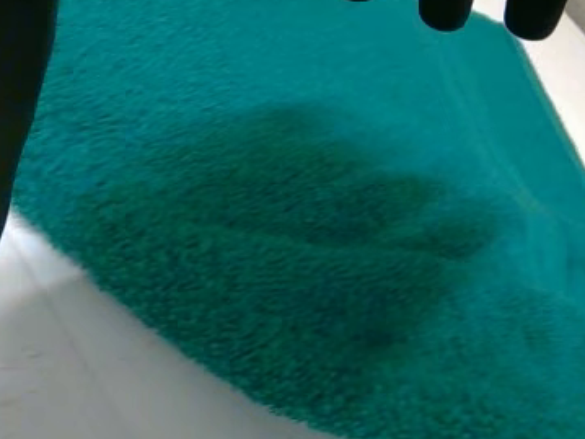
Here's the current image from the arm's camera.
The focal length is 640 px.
Q1. What's the camera depth reading for point 395,265? Answer in a sentence.
A1. That's 0.176 meters.

Q2. Could you tell me how far apart point 395,265 and point 246,250 really are? Answer in a sentence.
A2. It comes to 0.041 meters.

Q3. Distance of point 67,410 from camera < 0.065 meters?
A3. No

Q4. From the camera's point of view, is point 35,247 more than 0.07 meters away?
A4. Yes

Q5. Range to point 276,426? Tell me briefly.
A5. 0.163 meters from the camera.

Q6. Answer this for the image: point 69,74 closer to the camera than point 422,415?
A6. No

Q7. depth of point 246,250
Tell me briefly.
A7. Maybe 0.167 meters.

